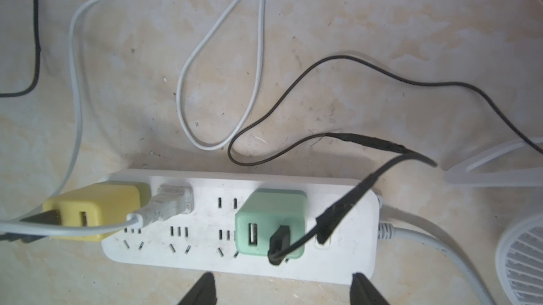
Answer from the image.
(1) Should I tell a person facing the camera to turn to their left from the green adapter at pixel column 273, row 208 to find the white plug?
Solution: no
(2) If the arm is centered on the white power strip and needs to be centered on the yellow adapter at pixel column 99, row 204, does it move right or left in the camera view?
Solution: left
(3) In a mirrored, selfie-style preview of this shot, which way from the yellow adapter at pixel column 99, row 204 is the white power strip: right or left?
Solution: left
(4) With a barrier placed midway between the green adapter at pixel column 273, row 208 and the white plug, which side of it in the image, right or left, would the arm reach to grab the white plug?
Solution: left
